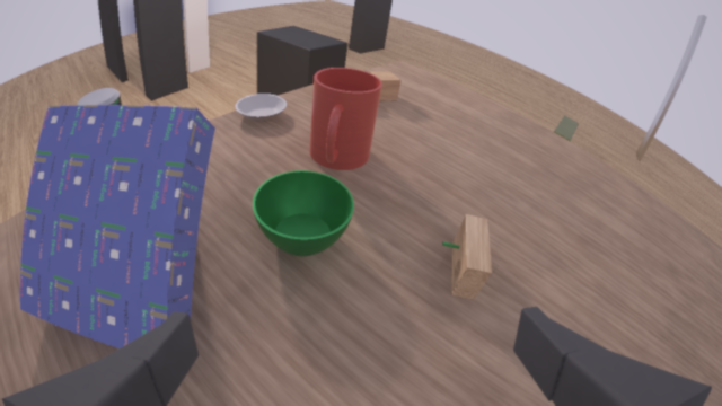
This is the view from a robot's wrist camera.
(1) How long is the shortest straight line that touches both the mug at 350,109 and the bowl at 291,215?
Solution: 4.1 cm
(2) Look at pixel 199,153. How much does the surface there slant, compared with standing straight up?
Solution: 0 degrees
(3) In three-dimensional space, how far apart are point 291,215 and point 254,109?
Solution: 26.3 cm
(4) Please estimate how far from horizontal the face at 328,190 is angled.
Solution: 75 degrees
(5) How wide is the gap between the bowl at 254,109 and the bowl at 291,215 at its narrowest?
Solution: 18.9 cm
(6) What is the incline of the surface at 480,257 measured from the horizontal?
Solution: 0 degrees
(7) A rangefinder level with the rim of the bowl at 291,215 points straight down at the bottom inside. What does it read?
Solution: 4.5 cm
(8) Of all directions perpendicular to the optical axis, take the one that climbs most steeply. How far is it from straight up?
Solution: 41 degrees
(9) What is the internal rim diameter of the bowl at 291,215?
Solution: 9.3 cm
